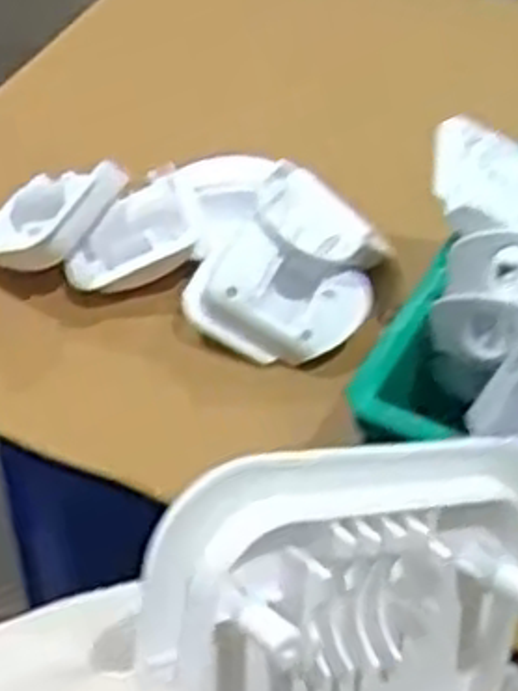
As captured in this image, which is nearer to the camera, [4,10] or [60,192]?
[60,192]

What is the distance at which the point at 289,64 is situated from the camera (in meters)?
0.959

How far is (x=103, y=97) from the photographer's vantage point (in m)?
0.942

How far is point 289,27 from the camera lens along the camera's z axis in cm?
96.0

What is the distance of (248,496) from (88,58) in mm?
809

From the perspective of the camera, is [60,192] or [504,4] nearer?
[60,192]

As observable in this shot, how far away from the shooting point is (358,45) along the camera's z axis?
951 millimetres

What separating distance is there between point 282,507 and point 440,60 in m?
0.804

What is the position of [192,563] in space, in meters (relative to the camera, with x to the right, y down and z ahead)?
(-0.011, 0.035, 0.183)

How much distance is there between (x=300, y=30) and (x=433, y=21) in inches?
4.11

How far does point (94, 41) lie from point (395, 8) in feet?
0.785

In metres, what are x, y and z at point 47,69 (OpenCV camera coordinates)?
(-0.162, -0.208, 0.921)

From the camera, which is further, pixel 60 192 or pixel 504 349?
pixel 60 192

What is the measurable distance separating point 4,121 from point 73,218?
0.193 m

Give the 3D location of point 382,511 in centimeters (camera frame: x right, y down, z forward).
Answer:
(2.1, 2.8, 19.4)

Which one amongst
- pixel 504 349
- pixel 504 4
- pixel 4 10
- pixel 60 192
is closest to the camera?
pixel 504 349

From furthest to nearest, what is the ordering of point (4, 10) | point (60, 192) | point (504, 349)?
point (4, 10) > point (60, 192) > point (504, 349)

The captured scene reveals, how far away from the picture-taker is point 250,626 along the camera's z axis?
0.604 feet

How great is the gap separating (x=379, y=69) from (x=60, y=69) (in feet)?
0.819

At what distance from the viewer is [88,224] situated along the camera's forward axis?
737mm

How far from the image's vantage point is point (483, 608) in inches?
8.90

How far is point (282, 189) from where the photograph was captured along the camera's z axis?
72.3cm

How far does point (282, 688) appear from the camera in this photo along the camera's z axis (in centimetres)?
20.2
